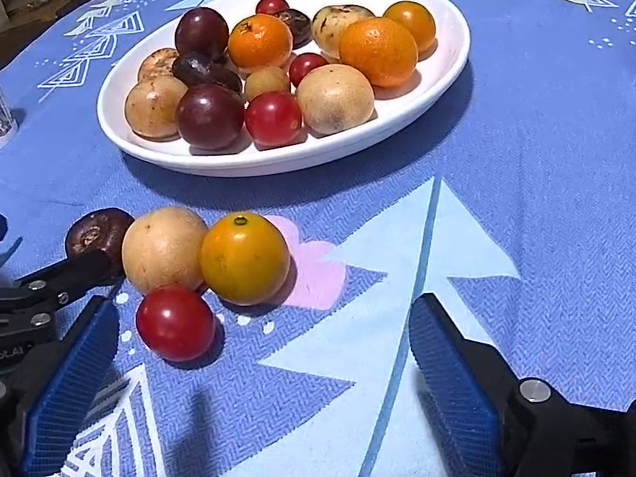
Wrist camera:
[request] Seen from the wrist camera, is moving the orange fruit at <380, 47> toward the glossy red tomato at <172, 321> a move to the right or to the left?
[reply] left
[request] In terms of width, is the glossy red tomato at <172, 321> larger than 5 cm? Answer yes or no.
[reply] no
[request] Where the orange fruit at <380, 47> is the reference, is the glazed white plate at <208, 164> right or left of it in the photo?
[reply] left
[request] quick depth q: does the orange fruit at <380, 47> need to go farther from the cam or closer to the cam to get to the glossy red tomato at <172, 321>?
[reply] closer
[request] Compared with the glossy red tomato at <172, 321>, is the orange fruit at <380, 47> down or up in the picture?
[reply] up
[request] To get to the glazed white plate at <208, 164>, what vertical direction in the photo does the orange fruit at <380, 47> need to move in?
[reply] down
